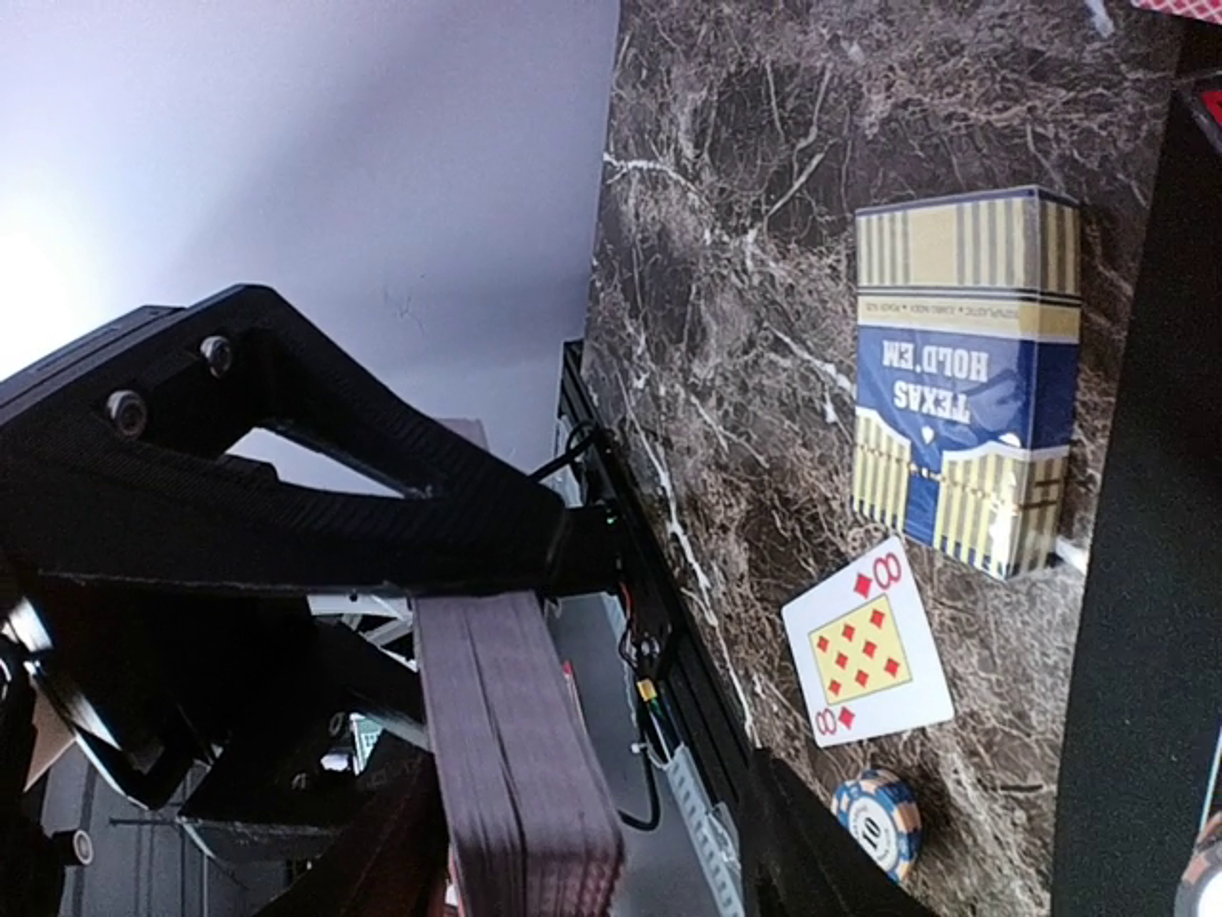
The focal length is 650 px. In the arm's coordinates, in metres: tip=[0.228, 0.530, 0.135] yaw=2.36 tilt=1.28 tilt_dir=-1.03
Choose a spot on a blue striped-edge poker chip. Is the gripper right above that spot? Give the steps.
Blue striped-edge poker chip: at (875, 820)
Spot straight below the gripper: (1068, 639)
Offset right in the image ≈ -0.042 m
Offset up in the image ≈ -0.084 m
Image right, in the arm's axes = (cos(yaw), sin(yaw)) = (cos(2.36), sin(2.36)) = (-0.710, 0.704)
Image up, in the arm's axes = (-sin(yaw), cos(yaw)) = (-0.704, -0.710)
Move = offset right × image right + offset up × image up = -0.042 × (-0.710, 0.704) + (-0.084) × (-0.704, -0.710) = (0.089, 0.030) m
Target = tip + move = (0.228, 0.530) + (0.089, 0.030) = (0.317, 0.560) m
Distance to move = √(0.089² + 0.030²) = 0.094 m
Lined up (within 0.02 m)? 0.094 ≥ 0.02, so no
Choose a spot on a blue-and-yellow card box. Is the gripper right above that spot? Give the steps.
Blue-and-yellow card box: at (967, 384)
Spot straight below the gripper: (1068, 639)
Offset right in the image ≈ -0.030 m
Offset up in the image ≈ 0.059 m
Image right, in the arm's axes = (cos(yaw), sin(yaw)) = (cos(2.36), sin(2.36)) = (-0.710, 0.704)
Image up, in the arm's axes = (-sin(yaw), cos(yaw)) = (-0.704, -0.710)
Move = offset right × image right + offset up × image up = -0.030 × (-0.710, 0.704) + 0.059 × (-0.704, -0.710) = (-0.020, -0.063) m
Target = tip + move = (0.228, 0.530) + (-0.020, -0.063) = (0.208, 0.467) m
Distance to move = √((-0.020)² + (-0.063)²) = 0.066 m
Lined up (within 0.02 m)? 0.066 ≥ 0.02, so no
